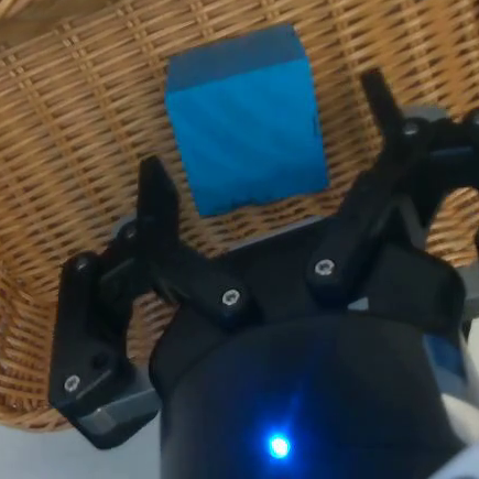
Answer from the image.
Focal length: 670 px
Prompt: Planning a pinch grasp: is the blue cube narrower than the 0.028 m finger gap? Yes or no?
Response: no

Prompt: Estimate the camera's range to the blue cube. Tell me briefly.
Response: Somewhere near 0.229 m.

